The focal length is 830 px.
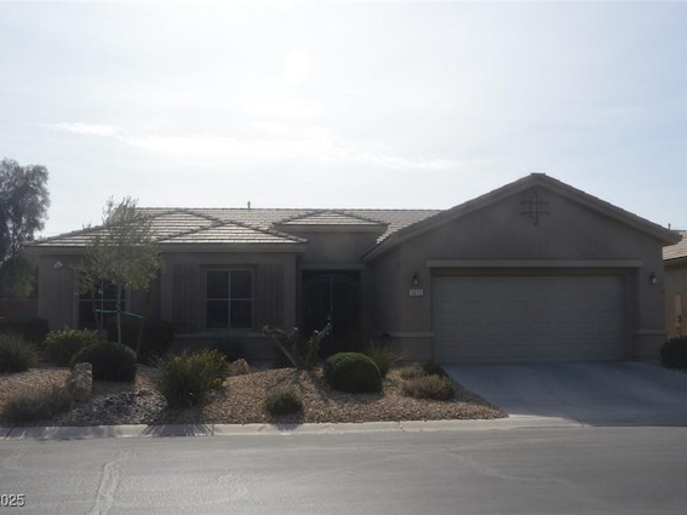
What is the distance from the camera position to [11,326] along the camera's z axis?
20944 mm

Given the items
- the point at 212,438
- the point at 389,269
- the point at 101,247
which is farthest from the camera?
the point at 389,269

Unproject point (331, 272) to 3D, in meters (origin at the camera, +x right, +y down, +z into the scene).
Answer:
(-0.36, 0.44, 24.97)

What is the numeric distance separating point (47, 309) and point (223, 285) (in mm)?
4659

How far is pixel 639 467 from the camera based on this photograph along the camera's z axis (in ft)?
33.0

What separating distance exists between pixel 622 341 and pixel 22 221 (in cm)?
2972

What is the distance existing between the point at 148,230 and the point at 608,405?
1045cm

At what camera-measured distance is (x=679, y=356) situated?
63.8 ft

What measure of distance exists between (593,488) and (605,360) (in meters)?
12.1

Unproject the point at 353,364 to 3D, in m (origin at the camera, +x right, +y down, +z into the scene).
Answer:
(0.19, 2.04, 15.95)

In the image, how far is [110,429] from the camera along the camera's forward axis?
13542 millimetres

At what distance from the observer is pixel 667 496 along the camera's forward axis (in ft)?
28.0

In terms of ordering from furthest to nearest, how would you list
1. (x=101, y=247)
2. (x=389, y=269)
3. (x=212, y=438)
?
(x=389, y=269)
(x=101, y=247)
(x=212, y=438)

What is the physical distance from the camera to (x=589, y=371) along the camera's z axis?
1904 centimetres

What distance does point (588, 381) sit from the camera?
1811 cm

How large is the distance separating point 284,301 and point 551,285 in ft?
22.5

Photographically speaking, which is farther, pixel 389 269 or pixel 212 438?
pixel 389 269

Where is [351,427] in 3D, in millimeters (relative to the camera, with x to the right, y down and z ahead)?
(142, 2840, 13961)

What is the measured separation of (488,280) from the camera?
20.4 meters

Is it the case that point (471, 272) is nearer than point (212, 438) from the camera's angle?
No

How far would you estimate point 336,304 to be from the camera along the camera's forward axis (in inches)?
979

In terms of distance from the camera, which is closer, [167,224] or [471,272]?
[471,272]

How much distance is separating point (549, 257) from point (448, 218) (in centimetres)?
267
